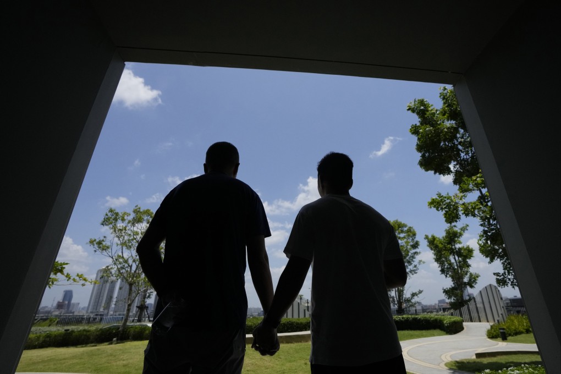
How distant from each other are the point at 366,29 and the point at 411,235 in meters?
12.4

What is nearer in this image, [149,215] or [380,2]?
[380,2]

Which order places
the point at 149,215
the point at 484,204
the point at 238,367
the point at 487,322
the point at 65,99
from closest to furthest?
the point at 238,367 → the point at 65,99 → the point at 484,204 → the point at 149,215 → the point at 487,322

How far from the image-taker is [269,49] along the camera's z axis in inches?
65.6

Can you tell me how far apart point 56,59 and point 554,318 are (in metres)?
2.47

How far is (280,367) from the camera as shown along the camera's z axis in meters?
3.13

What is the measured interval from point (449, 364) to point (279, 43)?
17.7 feet

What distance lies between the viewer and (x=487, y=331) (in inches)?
297

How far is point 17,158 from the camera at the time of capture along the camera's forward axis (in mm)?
995

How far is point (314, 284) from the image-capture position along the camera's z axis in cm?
101

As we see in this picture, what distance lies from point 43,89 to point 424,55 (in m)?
2.02

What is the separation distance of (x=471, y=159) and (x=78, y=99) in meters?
6.96

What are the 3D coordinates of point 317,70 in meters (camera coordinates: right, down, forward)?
(0.25, -0.81, 1.84)

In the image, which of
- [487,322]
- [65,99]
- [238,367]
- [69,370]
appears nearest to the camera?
[238,367]

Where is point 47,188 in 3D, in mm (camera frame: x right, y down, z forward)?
(-1038, 9, 1183)

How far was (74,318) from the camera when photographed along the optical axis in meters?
7.41

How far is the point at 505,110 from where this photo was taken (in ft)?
4.68

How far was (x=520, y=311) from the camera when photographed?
8.19 meters

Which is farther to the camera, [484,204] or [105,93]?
[484,204]

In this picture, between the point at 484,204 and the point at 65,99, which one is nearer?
the point at 65,99

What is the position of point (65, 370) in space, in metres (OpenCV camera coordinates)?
(-3.00, 2.56, 3.70)

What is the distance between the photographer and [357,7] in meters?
1.39

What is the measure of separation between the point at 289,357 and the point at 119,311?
860 centimetres
